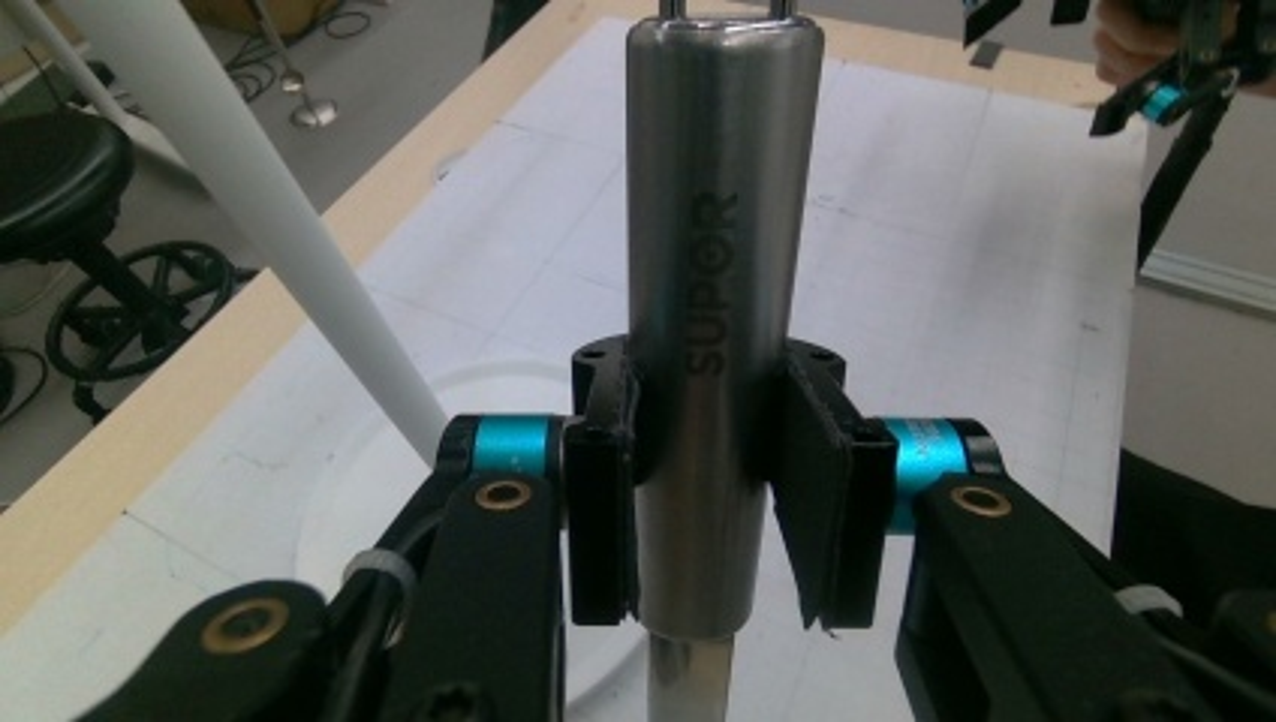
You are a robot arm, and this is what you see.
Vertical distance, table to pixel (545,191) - 0.0 in
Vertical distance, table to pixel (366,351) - 6.8 in
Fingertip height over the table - 9.5 in
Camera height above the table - 13.3 in
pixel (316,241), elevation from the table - 8.5 in
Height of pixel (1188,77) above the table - 5.9 in
